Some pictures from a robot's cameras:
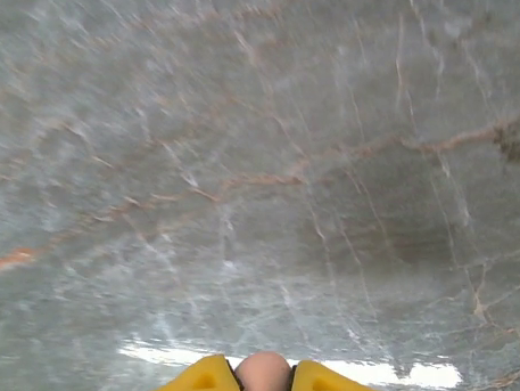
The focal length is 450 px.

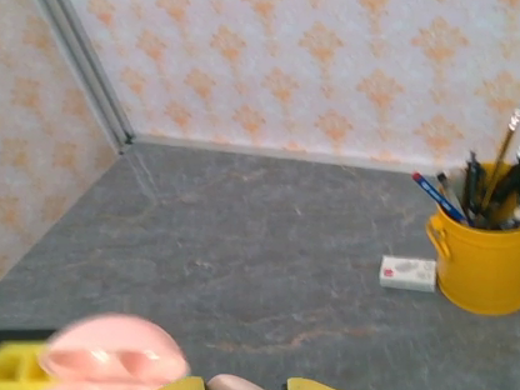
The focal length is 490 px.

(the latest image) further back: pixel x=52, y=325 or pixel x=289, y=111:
Pixel x=289, y=111.
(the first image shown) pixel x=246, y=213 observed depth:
15.2 cm.
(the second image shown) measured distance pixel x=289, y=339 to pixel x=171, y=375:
35.5 cm.
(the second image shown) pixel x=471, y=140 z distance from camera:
61.7 cm.
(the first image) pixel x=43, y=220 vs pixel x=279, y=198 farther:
Pixel x=43, y=220.
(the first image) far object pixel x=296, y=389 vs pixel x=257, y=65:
Pixel x=257, y=65.
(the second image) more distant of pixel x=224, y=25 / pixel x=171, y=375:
Pixel x=224, y=25.
